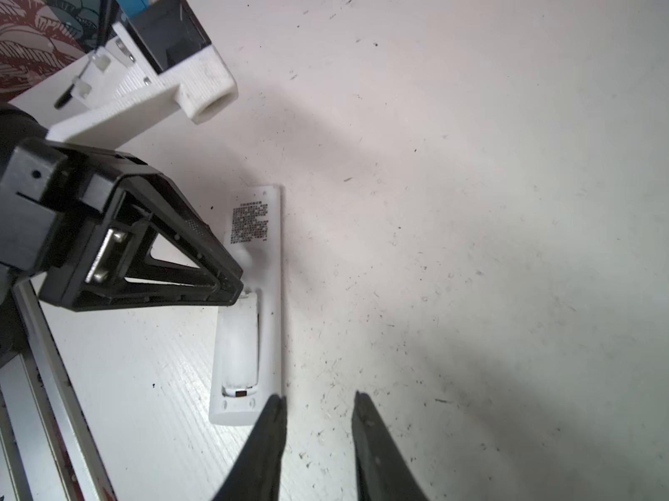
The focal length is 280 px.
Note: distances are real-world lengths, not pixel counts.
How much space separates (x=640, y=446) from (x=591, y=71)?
1.057ft

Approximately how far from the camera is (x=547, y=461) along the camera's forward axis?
18.6cm

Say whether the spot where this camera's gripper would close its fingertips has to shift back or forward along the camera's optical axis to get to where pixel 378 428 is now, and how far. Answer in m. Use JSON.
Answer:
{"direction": "back", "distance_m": 0.018}

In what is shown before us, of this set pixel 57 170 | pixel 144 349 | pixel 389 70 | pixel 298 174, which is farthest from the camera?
pixel 389 70

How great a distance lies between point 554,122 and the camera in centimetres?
28.5

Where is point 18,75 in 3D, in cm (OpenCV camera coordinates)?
(-47.4, -24.6, 39.0)

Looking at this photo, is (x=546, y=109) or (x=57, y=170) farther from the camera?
(x=546, y=109)

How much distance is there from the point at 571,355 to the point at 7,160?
33.6 centimetres

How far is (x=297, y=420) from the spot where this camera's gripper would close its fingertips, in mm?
124

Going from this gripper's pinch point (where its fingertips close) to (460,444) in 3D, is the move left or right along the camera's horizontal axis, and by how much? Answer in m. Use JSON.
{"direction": "right", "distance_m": 0.088}

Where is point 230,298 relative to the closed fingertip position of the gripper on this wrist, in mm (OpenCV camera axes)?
(-58, -21, 75)

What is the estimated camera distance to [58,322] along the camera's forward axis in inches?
9.35

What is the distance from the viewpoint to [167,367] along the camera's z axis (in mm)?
218

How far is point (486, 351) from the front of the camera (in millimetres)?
211

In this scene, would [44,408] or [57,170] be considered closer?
[57,170]

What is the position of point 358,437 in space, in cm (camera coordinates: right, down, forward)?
(0.7, 5.1, 8.3)

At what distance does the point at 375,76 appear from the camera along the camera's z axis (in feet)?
1.07

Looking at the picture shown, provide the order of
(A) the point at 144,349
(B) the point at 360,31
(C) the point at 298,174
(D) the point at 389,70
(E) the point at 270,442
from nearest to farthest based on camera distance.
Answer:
(E) the point at 270,442 < (A) the point at 144,349 < (C) the point at 298,174 < (D) the point at 389,70 < (B) the point at 360,31

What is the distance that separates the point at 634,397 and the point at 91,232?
326 millimetres

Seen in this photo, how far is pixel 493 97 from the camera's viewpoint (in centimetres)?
30.3

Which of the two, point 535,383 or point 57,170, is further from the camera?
point 535,383

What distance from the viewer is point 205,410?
8.06 inches

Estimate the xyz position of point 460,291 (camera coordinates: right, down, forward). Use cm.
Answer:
(9.8, 3.0, 22.8)

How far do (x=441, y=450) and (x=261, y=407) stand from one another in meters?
0.12

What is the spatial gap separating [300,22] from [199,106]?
0.33m

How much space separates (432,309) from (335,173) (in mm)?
146

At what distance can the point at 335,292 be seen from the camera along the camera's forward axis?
0.23m
